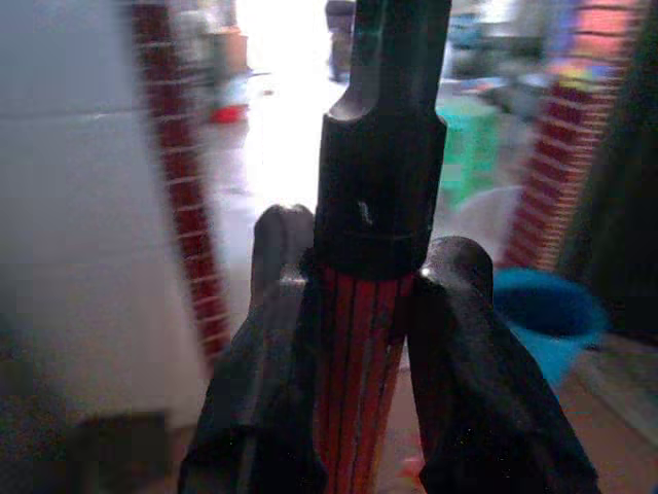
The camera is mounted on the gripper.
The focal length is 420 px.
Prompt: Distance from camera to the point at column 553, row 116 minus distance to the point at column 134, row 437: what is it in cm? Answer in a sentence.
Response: The depth of the point at column 553, row 116 exceeds that of the point at column 134, row 437 by 14.9cm.

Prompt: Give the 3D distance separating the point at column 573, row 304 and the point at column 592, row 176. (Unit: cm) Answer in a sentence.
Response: The actual distance between the point at column 573, row 304 and the point at column 592, row 176 is close to 30.6cm.

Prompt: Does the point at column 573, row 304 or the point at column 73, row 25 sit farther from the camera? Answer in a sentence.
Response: In terms of distance to the camera, between the point at column 573, row 304 and the point at column 73, row 25 the larger belongs to the point at column 573, row 304.

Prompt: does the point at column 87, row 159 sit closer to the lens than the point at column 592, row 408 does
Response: yes

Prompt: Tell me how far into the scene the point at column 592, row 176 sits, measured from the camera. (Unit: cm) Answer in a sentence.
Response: From the look of it, the point at column 592, row 176 is 98.3cm from the camera.

